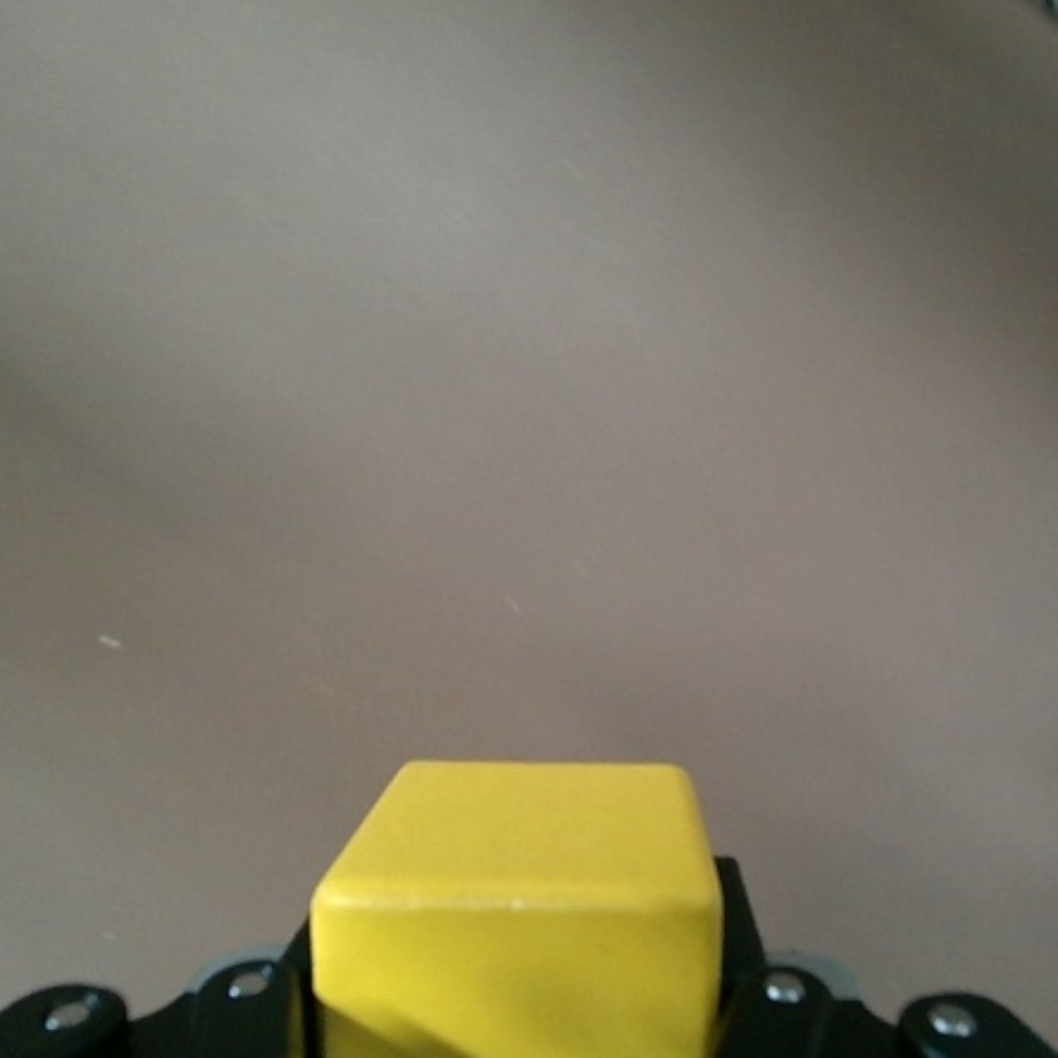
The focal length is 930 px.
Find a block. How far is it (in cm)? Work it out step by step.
Location: (508, 937)
Edges: (310, 949), (723, 949)
Apparent size = 723 − 310 = 413 px
Real size ≈ 5.3 cm
Distance = focal length × real size ÷ apparent size = 930 × 5.3 ÷ 413 = 11.9 cm
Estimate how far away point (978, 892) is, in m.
0.41
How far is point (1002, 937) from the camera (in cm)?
41.7
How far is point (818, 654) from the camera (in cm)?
40.5
